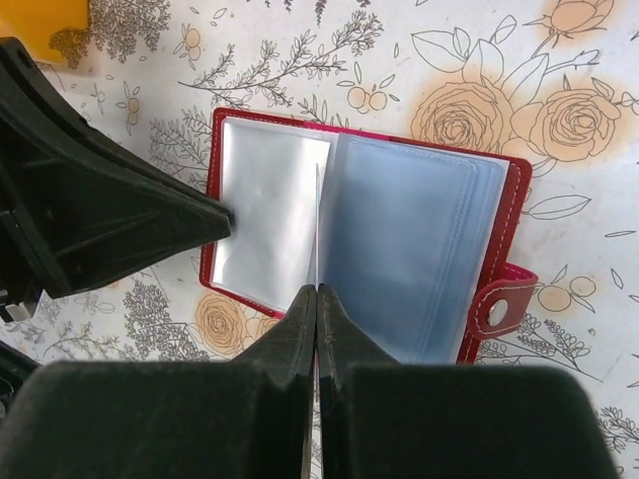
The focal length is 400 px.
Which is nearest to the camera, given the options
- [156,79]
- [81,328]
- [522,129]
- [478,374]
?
[478,374]

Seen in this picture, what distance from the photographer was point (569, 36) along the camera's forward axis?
0.14 meters

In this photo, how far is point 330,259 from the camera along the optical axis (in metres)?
0.19

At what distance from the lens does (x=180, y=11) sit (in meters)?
0.22

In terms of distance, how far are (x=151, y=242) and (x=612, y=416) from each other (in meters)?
0.21

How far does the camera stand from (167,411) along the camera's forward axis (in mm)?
31

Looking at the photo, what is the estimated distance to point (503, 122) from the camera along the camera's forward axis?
155 mm

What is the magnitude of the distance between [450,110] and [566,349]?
0.354 feet

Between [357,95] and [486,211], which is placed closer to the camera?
[486,211]

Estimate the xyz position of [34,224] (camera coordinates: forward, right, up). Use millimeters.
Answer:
(156, -113, 6)

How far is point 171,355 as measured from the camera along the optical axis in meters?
0.27

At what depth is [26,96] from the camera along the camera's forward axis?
150 millimetres

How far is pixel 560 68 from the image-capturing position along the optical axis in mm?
144

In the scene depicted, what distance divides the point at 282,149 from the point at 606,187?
0.446 feet

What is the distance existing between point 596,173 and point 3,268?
0.23m

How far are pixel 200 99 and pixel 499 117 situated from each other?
0.16m

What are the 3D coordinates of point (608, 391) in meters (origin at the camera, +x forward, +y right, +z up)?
(0.153, 0.113, -0.060)

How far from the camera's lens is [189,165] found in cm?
23.4

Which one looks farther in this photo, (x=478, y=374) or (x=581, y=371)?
(x=581, y=371)

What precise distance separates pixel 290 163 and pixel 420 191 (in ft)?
0.22

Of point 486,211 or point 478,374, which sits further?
point 486,211

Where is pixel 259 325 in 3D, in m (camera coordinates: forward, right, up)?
(0.229, -0.034, -0.050)

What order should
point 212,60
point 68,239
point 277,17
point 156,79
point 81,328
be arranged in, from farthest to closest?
1. point 81,328
2. point 156,79
3. point 212,60
4. point 277,17
5. point 68,239
